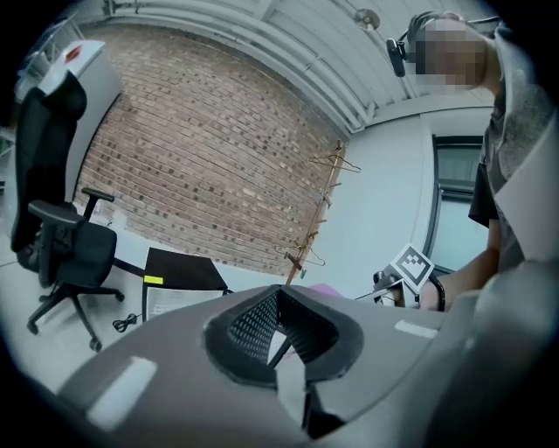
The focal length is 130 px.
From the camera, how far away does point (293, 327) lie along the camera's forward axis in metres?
0.09

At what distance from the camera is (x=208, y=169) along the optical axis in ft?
3.24

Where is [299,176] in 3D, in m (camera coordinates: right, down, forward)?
(0.210, -0.510, 1.405)

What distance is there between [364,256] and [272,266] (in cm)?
96.0

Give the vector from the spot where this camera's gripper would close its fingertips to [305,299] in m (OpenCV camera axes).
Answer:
(0.009, -0.001, -0.028)

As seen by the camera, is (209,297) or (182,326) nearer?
(182,326)

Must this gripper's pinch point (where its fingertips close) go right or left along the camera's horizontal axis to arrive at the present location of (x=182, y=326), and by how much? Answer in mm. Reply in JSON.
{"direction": "left", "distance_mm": 55}

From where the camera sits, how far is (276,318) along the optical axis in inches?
3.83

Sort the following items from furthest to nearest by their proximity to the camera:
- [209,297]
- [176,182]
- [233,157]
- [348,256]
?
[348,256] → [233,157] → [176,182] → [209,297]

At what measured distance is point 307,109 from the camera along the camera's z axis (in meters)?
1.29

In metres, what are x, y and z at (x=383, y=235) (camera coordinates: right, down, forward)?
(0.920, 0.120, 1.007)

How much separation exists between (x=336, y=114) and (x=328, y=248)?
1.69 metres

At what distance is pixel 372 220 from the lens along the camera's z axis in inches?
44.56

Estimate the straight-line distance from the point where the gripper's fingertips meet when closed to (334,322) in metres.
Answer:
0.06

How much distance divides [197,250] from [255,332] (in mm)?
1234

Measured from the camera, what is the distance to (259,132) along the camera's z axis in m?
1.12

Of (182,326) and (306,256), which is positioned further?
(306,256)

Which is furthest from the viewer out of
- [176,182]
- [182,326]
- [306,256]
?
[306,256]

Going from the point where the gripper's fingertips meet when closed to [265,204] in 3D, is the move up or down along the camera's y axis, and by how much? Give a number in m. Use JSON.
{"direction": "up", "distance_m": 0.233}

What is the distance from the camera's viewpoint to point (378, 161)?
1230 mm

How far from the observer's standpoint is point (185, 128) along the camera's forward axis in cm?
82.1

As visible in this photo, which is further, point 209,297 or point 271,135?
point 271,135

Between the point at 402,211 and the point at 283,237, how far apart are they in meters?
1.20

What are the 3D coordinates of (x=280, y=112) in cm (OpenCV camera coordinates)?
(0.7, -116.5, 116.2)

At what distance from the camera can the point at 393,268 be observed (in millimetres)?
166

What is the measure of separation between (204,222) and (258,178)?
24.60 inches

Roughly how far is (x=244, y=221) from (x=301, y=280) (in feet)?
3.37
